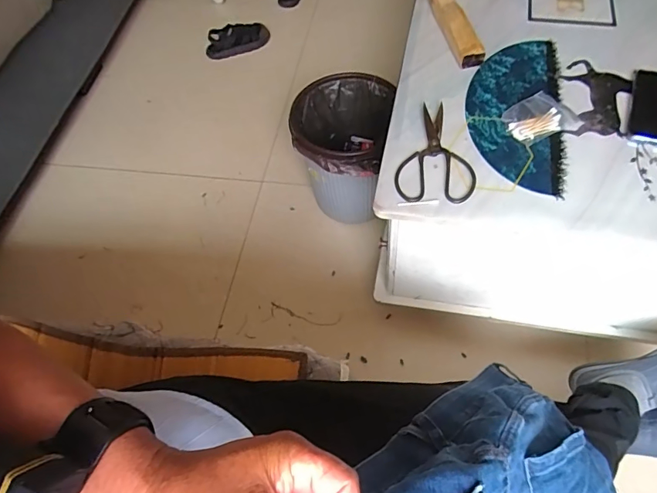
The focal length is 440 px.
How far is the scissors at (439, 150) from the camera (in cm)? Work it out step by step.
Edges: (423, 103), (423, 199)
Physical size parallel to the image plane ≈ 14.7 cm
Size in pixels = 199 − 103 = 96 px
Distance from the camera = focal length × physical size / size in pixels = 440 × 14.7 / 96 = 67.4 cm
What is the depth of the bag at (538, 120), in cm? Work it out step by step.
Edges: (511, 136), (569, 107)
Physical size parallel to the image plane ≈ 10.3 cm
Size in pixels = √((569 − 511)² + (136 − 107)²) = 65 px
Distance from the camera = focal length × physical size / size in pixels = 440 × 10.3 / 65 = 69.7 cm
